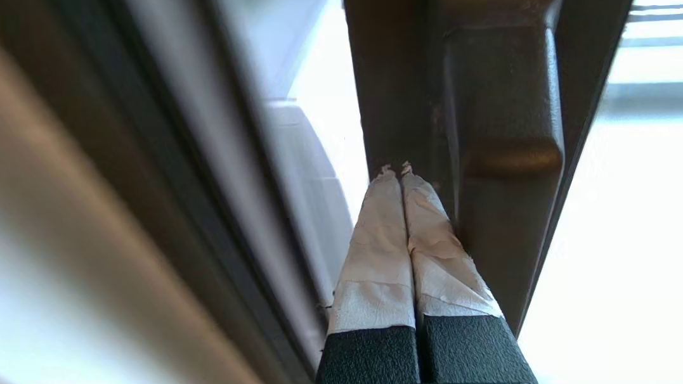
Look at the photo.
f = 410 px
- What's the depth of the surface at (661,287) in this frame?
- approx. 112 cm
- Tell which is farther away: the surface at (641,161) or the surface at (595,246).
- the surface at (641,161)
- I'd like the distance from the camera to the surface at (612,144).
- approx. 153 cm
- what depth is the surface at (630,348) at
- approx. 103 cm
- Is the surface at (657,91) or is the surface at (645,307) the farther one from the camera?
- the surface at (657,91)
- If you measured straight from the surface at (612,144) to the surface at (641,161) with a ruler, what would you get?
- approx. 12 cm
